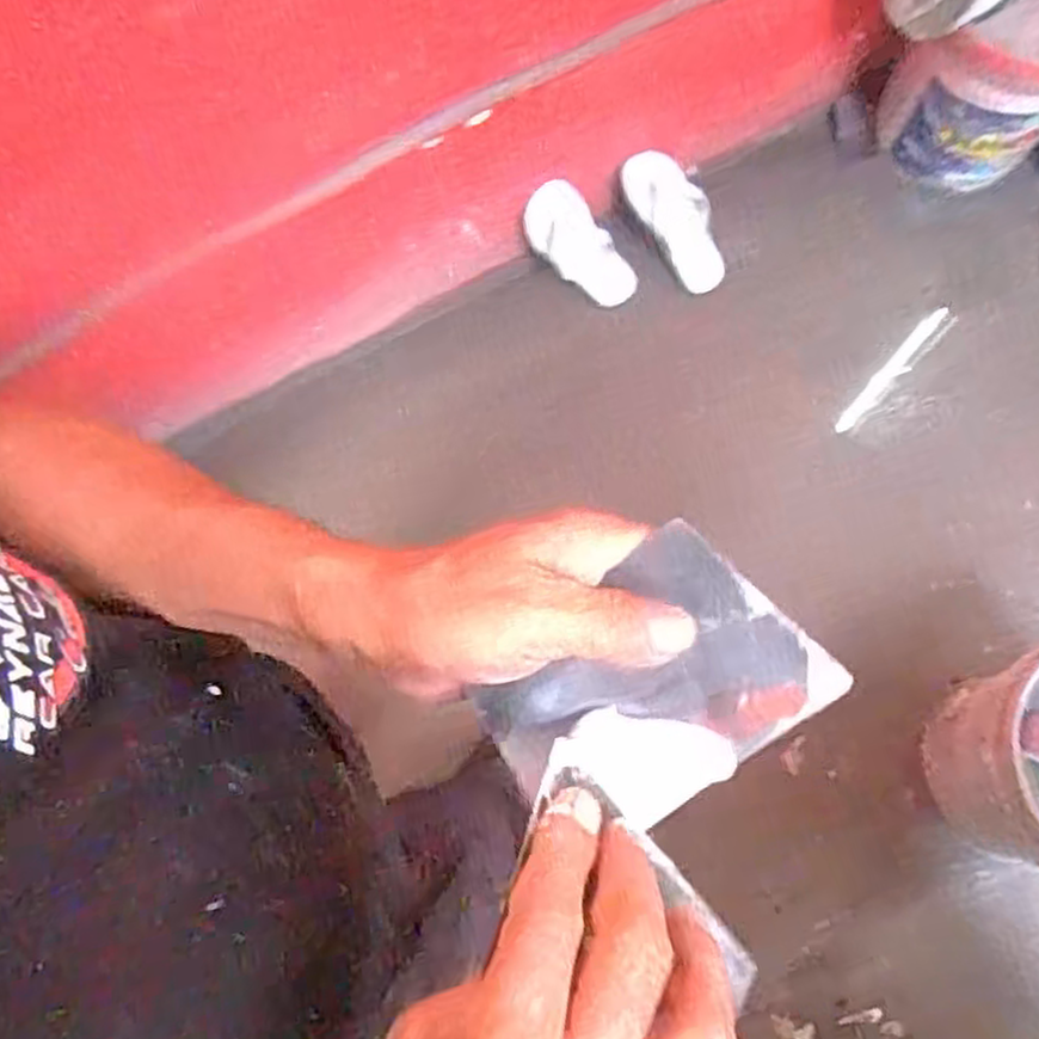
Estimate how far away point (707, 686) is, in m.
0.336
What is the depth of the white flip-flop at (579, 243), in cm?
147.4
